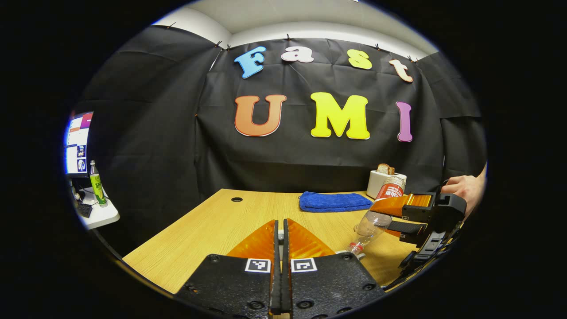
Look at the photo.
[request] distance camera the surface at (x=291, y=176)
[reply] 27.1 in
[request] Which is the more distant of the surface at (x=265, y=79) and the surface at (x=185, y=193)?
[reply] the surface at (x=265, y=79)
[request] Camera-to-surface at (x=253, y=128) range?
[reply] 27.4 in
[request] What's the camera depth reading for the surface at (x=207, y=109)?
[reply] 26.6 in
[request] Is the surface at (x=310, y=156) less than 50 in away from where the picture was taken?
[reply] yes
